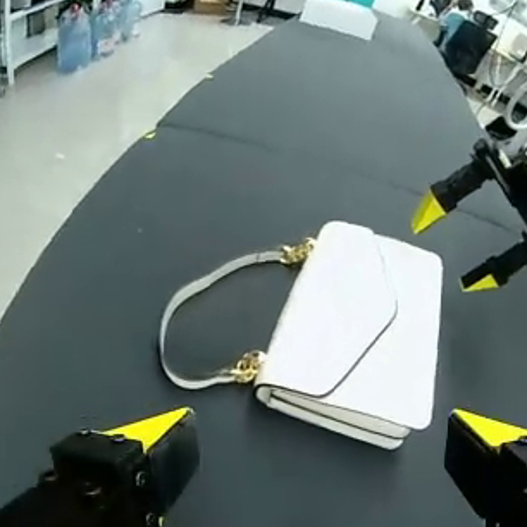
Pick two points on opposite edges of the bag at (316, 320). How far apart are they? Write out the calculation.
Physical size ≈ 24.3 cm
Edges: (191, 283), (436, 356)
Apparent size = sqrt((436 - 191)^2 + (356 - 283)^2) = 256 px
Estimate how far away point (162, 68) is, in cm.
245.4
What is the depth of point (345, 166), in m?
0.555
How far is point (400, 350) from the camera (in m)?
0.300
